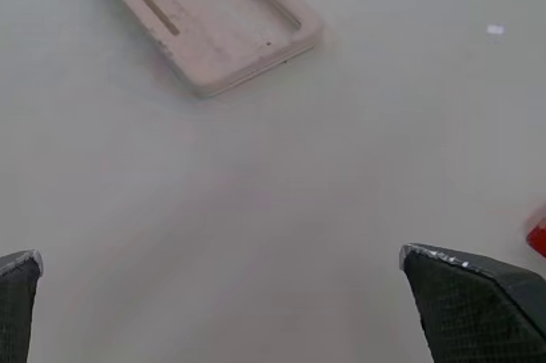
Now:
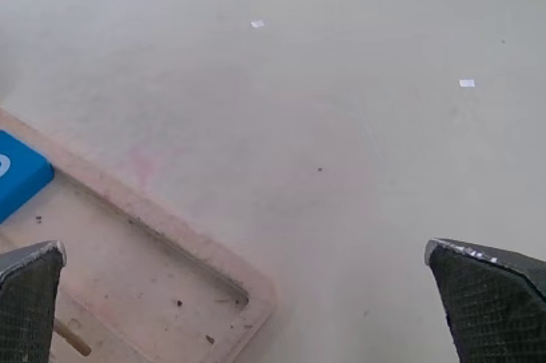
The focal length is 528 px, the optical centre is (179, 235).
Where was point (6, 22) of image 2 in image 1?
out of view
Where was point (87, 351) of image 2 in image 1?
moved
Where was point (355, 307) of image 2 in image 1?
[318, 219]
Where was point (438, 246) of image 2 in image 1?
on the gripper
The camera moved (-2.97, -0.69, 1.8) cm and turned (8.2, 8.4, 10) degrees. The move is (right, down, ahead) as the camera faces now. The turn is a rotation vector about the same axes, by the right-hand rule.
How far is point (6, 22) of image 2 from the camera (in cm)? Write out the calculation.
Match in image 1: out of view, so can't triangulate
Estimated depth ≈ 25.8 cm
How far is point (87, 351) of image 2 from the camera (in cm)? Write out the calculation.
Match in image 1: it moved, so can't triangulate
Estimated depth ≈ 14.9 cm
